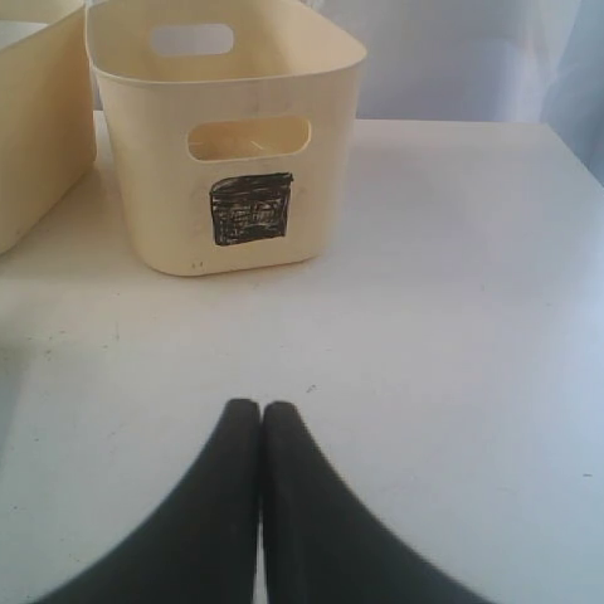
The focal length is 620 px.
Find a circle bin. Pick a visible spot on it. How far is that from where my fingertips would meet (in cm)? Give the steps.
Where the fingertips would meet: pixel (256, 439), depth ≈ 12.0 cm
Circle bin: pixel (230, 95), depth ≈ 36.5 cm
Forward = object depth - fingertip depth = 36.5 - 12.0 = 24.5 cm
Right of the fingertips ≈ -1.6 cm
Down from the fingertips ≈ -13.7 cm
Straight-line distance = sqrt(forward^2 + right^2 + down^2) = sqrt(24.5^2 + (-1.6)^2 + (-13.7)^2) = 28.1 cm
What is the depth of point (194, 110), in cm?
36.7
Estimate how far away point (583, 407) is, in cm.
34.8
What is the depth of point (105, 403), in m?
0.36
